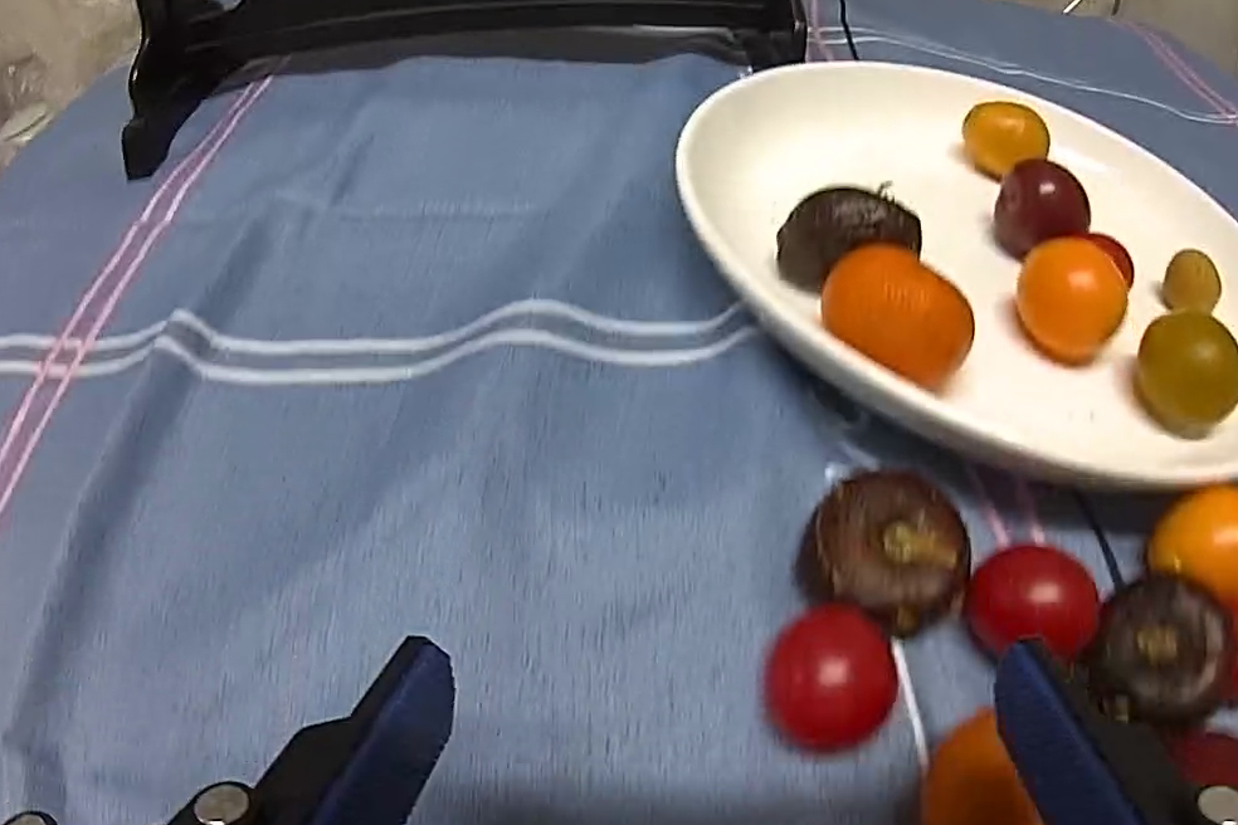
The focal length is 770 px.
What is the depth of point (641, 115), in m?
0.34
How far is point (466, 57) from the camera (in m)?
0.37
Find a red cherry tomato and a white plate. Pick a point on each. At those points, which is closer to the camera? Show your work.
Red cherry tomato: at (828, 681), depth ≈ 15.0 cm
White plate: at (779, 136), depth ≈ 30.5 cm
Depths: 15.0 < 30.5
Answer: red cherry tomato
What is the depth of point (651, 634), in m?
0.17
